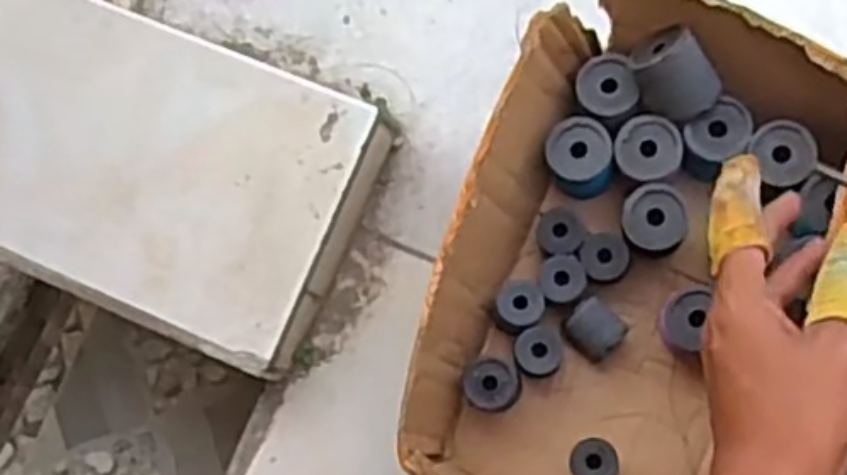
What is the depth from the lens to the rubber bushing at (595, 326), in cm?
71.7
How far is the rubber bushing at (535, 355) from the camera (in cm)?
70.8
